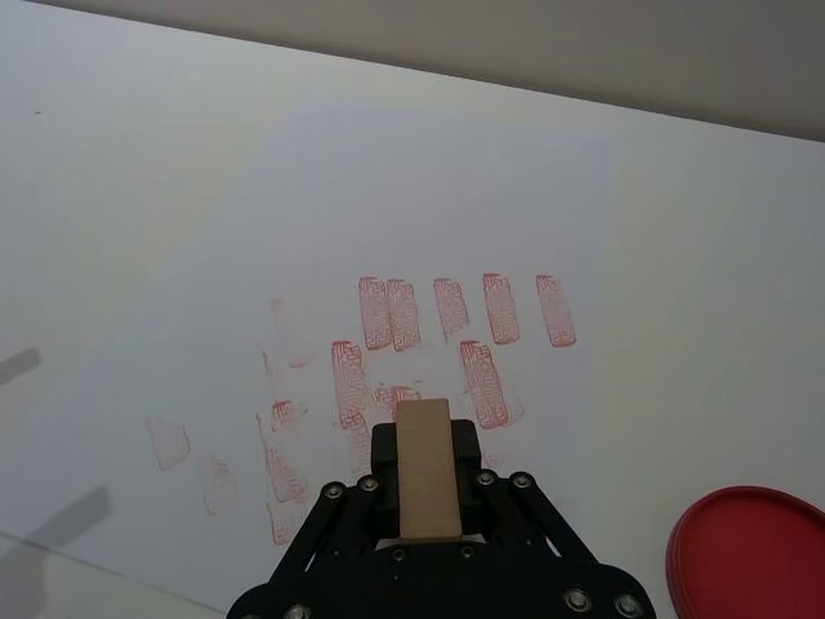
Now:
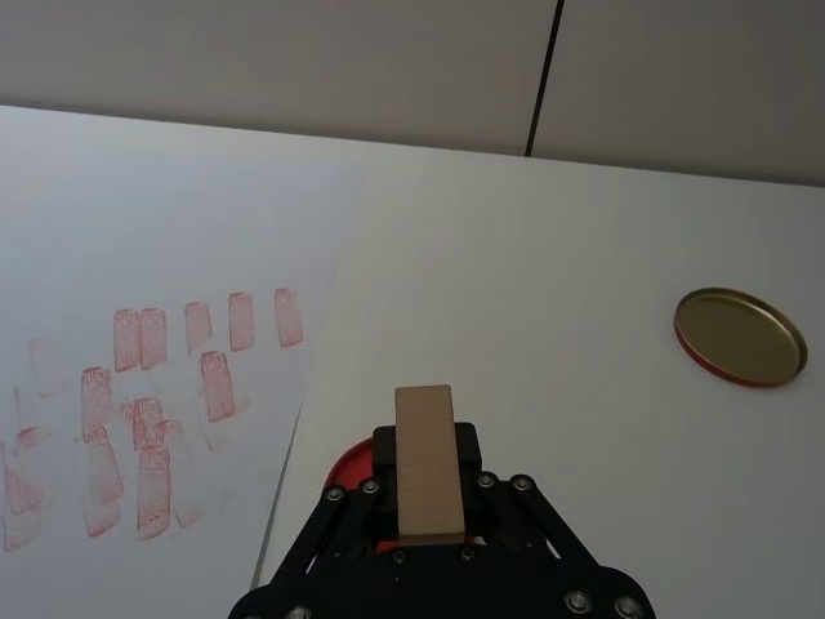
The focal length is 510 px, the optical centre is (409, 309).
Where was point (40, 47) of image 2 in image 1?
out of view
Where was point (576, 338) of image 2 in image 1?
out of view
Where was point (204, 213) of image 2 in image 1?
[444, 175]
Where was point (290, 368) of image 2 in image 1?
[567, 374]
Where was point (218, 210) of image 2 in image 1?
[459, 173]
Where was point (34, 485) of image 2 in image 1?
[295, 469]
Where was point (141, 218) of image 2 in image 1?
[376, 174]
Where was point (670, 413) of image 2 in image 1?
out of view
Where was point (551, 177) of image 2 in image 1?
out of view
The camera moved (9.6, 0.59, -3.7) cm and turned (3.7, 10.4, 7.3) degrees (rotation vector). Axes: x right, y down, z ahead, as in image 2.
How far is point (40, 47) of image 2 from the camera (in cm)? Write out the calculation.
Same point in image 1: out of view, so can't triangulate
Depth by eye ≈ 39.4 cm
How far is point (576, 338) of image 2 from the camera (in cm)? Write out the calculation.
Same point in image 1: out of view, so can't triangulate
Depth by eye ≈ 29.2 cm
